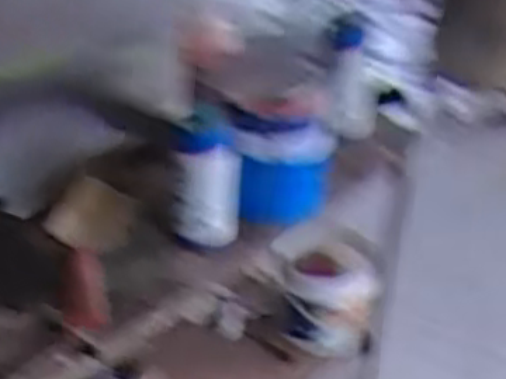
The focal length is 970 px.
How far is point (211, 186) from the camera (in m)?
1.35
